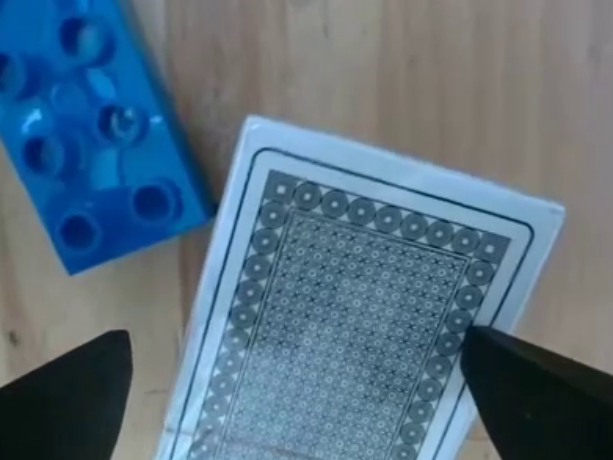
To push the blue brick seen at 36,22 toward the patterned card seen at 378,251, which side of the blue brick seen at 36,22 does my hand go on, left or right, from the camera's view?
Left.

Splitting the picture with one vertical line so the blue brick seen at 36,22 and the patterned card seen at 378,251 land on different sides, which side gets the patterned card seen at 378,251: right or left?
Right.

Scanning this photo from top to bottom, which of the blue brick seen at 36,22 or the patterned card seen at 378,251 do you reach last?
The patterned card.

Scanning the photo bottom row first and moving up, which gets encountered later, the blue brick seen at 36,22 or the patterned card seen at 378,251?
The blue brick.

